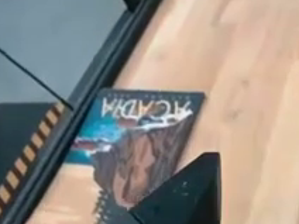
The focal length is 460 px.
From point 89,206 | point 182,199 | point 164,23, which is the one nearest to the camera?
point 182,199

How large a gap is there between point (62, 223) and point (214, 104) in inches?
8.35

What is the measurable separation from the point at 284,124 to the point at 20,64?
8.011 ft

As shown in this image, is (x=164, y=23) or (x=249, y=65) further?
(x=164, y=23)

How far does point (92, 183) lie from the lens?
55.1 centimetres

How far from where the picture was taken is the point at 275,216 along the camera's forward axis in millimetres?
414

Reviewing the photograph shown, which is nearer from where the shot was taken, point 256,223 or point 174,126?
point 256,223

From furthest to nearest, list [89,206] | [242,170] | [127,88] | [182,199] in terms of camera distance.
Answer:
[127,88] > [89,206] > [242,170] > [182,199]

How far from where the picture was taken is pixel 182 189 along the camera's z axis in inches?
3.24

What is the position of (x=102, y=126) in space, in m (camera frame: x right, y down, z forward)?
(-0.055, 0.017, 0.604)

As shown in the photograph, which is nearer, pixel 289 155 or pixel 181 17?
pixel 289 155

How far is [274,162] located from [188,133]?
0.384ft

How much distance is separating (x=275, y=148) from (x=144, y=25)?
1.118 ft

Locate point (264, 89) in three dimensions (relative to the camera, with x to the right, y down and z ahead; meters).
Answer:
(0.134, -0.026, 0.522)

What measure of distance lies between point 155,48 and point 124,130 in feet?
0.504

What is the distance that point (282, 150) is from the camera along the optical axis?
0.456 meters

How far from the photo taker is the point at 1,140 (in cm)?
242.6

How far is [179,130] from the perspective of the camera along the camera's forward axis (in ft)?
1.766

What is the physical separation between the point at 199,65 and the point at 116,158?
161 millimetres

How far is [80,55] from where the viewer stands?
8.196 feet

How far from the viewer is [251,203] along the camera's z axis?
0.436 meters

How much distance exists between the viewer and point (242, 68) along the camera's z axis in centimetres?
56.3

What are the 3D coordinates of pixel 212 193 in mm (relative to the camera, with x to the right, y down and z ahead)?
(12, 15, 86)
